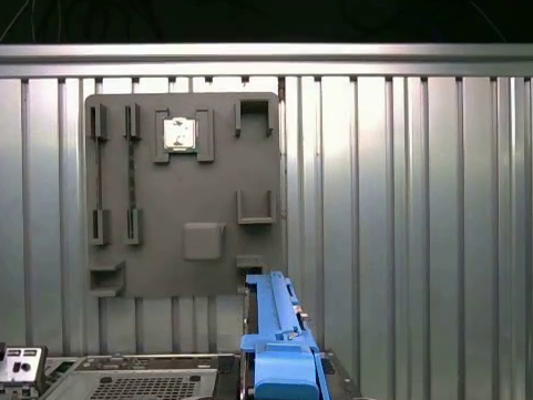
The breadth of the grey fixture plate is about 20.4 centimeters.
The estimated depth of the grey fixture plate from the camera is 46.7 centimeters.
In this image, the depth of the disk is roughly 17.2 centimeters.
